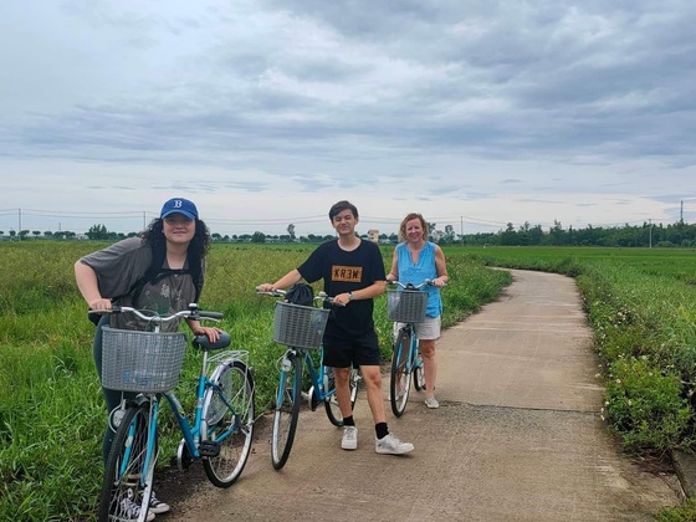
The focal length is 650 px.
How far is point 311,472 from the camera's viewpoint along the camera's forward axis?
14.4ft

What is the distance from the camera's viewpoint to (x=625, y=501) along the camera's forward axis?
12.9ft

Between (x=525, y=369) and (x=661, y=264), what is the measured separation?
33420 mm

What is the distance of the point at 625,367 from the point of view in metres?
5.96

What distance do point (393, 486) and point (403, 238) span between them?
267 cm

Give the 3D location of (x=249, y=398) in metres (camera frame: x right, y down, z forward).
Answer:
(-0.67, 0.94, 4.48)

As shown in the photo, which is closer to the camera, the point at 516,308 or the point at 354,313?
the point at 354,313

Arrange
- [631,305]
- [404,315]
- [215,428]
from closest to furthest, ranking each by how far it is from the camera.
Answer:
[215,428], [404,315], [631,305]

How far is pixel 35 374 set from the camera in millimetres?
5878

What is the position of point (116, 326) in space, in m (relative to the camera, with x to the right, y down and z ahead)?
(-1.23, 0.35, 3.49)

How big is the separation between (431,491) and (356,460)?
735 mm

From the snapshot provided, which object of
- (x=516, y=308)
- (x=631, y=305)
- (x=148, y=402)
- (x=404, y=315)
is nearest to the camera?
(x=148, y=402)

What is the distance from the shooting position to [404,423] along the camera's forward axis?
5.63m

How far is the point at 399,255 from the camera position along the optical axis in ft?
20.8

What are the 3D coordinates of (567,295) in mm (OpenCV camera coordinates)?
(6462, 1008, 19165)

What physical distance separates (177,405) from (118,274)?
0.79m

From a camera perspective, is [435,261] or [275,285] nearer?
[275,285]

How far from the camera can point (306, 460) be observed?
4.62 m

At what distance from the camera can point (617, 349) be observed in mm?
7529

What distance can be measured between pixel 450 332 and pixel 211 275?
8310mm

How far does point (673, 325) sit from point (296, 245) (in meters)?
70.7

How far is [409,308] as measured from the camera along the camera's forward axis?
18.9 ft

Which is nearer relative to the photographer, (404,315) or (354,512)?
(354,512)
